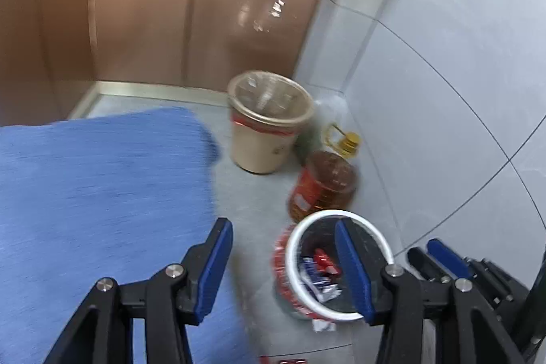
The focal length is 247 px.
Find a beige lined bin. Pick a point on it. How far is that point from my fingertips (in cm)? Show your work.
Where the fingertips would meet: pixel (284, 221), depth: about 13.1 cm
Beige lined bin: pixel (268, 125), depth: about 66.7 cm
Ahead = object depth - fingertip depth = 66.7 - 13.1 = 53.6 cm
Right of the fingertips: about -4.6 cm
Down from the fingertips: about -12.2 cm
Straight-line distance = sqrt(ahead^2 + right^2 + down^2) = sqrt(53.6^2 + (-4.6)^2 + (-12.2)^2) = 55.2 cm
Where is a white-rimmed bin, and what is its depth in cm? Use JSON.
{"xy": [308, 301], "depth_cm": 37.9}
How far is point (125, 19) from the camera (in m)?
0.66
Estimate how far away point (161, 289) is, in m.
0.06
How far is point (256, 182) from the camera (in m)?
0.84
